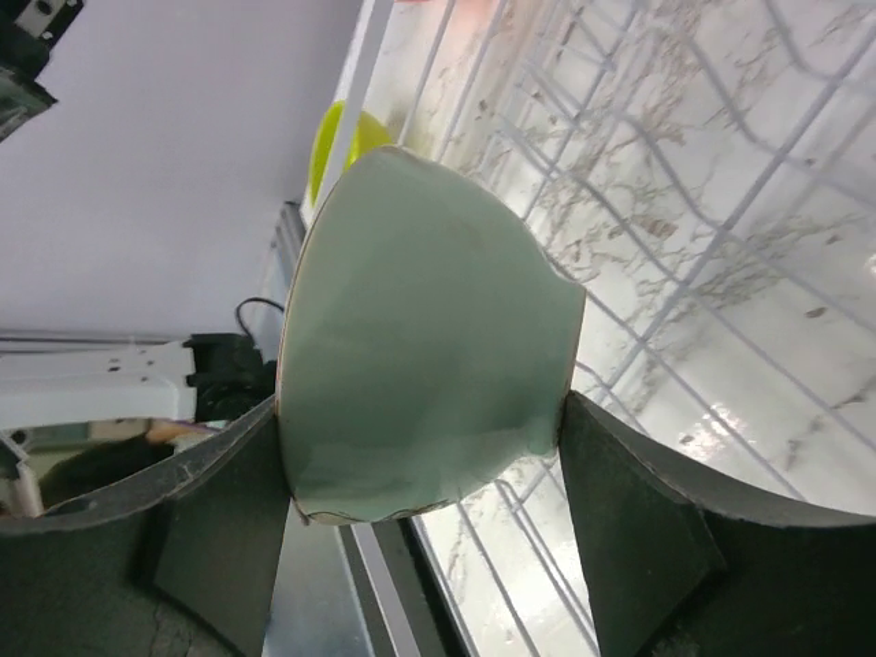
The true width of the pale green bowl at (430,334) is 0.073 meters.
The pale green bowl at (430,334) is at a depth of 0.127 meters.
The range from the camera to the lime green bowl at (370,136) is 0.454 meters.
